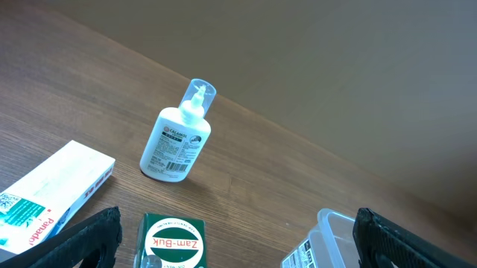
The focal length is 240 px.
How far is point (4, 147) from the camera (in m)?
0.25
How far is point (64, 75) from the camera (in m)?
0.38
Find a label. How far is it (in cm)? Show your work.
Pixel: (177, 148)
Opposite edges: (156, 145), (194, 160)
Size in pixels = √((194 - 156)² + (160 - 145)²) = 41 px
True size ≈ 4.9 cm
Depth = focal length · true size / size in pixels = 240 · 4.9 / 41 = 28.7 cm
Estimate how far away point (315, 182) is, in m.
0.52
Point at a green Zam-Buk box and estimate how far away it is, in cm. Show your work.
Pixel: (171, 235)
Opposite edges: (138, 240), (204, 240)
Size in pixels = 204 - 138 = 66 px
True size ≈ 6.3 cm
Depth = focal length · true size / size in pixels = 240 · 6.3 / 66 = 22.9 cm
